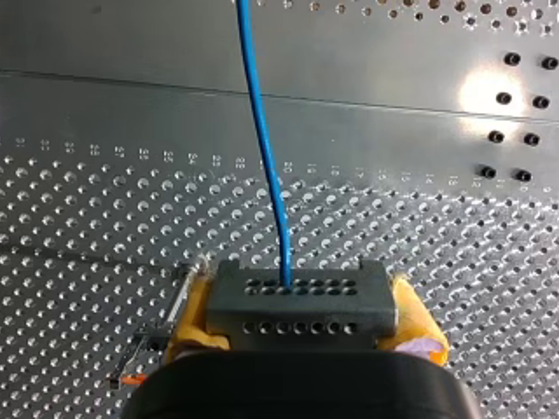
[request] Guess how far pixel <191, 126> is from the lens.
[reply] Around 433 millimeters.
[request] distance camera pixel <35, 308>
[reply] Its depth is about 482 millimeters.
[request] Between pixel <458, 224> and pixel <318, 82>, what's the distance?
[reply] approx 171 millimeters
[request] Tell me the distance from the viewpoint to pixel <318, 82>.
[reply] Pixel <318, 82> sits about 421 millimeters away.
[request] Compute the depth of pixel <208, 48> in camera coordinates.
[reply] Estimated at 415 millimeters.
[request] Pixel <208, 48> from pixel <191, 126>, distance?
[reply] Roughly 63 millimeters in a straight line.
